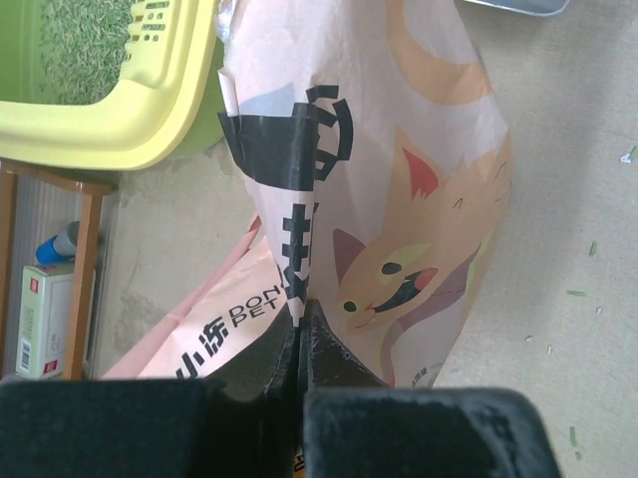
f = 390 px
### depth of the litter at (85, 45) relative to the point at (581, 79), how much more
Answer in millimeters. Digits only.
171

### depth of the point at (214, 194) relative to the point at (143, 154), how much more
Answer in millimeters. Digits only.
80

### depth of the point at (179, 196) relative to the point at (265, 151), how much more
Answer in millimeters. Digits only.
253

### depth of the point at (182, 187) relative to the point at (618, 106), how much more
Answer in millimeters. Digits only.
145

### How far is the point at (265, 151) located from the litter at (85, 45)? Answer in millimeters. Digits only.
402

